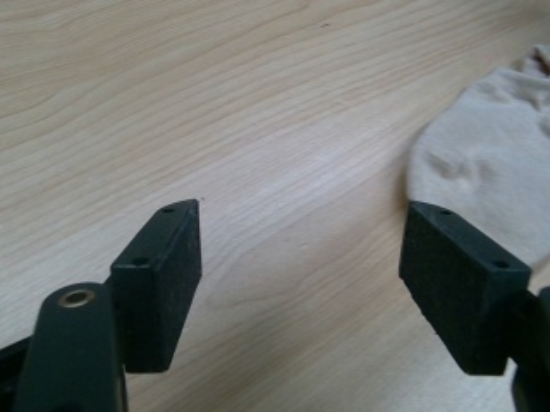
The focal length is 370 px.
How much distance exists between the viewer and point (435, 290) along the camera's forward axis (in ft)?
0.289

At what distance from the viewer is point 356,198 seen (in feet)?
0.553

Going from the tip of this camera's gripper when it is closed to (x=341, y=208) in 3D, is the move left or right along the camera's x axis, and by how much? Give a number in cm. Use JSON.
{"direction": "right", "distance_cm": 2.2}

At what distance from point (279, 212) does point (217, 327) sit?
5.4 centimetres

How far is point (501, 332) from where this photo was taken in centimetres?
7.2

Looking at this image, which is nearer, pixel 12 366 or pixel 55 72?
pixel 12 366

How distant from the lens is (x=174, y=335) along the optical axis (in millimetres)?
80

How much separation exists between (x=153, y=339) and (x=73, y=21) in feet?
0.687

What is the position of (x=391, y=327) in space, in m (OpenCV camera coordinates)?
(0.044, 0.046, 0.142)

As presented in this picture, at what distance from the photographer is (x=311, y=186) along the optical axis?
0.169 m

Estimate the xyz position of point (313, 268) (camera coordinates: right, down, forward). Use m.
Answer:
(0.015, 0.025, 0.150)

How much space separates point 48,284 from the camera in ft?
0.449

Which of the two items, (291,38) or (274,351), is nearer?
(274,351)

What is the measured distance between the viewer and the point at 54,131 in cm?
17.0

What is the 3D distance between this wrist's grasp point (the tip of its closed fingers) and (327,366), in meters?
0.055

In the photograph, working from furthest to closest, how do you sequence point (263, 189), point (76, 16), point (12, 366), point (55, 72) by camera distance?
point (76, 16) → point (55, 72) → point (263, 189) → point (12, 366)

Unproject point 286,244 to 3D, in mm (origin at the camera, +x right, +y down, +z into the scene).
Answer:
(5, 16, 154)

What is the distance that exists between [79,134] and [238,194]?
80mm

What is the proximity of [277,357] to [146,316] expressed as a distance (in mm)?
75

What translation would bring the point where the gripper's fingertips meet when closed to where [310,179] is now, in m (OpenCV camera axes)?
(0.009, -0.020, 0.057)

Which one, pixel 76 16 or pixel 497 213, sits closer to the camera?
pixel 497 213

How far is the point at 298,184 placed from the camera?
0.554 feet

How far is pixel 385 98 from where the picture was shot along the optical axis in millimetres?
201

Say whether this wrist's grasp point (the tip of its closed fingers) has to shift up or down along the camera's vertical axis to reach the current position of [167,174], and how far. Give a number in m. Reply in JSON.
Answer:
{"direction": "up", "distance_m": 0.022}

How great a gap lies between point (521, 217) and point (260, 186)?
0.119m

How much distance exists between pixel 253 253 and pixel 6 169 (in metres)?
0.114

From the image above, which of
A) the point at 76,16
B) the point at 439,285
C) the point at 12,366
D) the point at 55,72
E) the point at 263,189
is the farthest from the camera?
the point at 76,16
